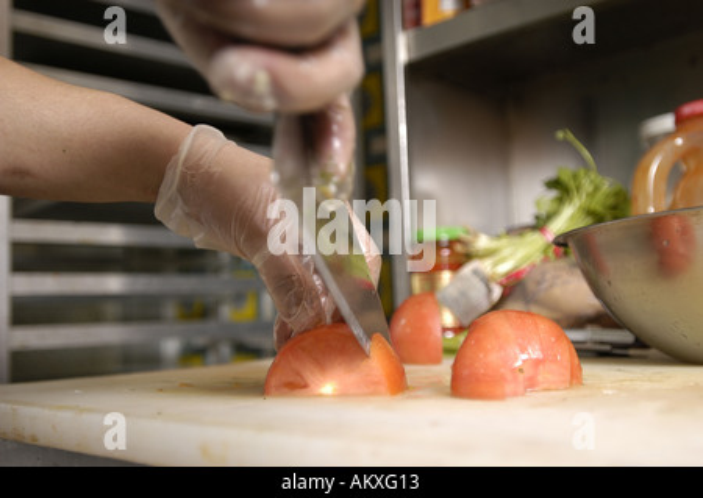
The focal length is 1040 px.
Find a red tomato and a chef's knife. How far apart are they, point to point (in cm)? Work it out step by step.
Red tomato: pixel (335, 366), depth ≈ 60.1 cm
Chef's knife: pixel (346, 244), depth ≈ 59.9 cm
Gap across the image ≈ 7.1 cm
Depth gap = 60.1 − 59.9 = 0.2 cm
Total distance = √(gap across the image² + depth gap²) = √(7.1² + 0.2²) = 7.1 cm
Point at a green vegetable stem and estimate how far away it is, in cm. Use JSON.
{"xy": [552, 217], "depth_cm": 93.9}
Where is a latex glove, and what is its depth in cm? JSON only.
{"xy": [242, 224], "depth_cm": 67.4}
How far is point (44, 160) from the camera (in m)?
0.699
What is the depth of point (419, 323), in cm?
75.9
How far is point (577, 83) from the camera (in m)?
1.069
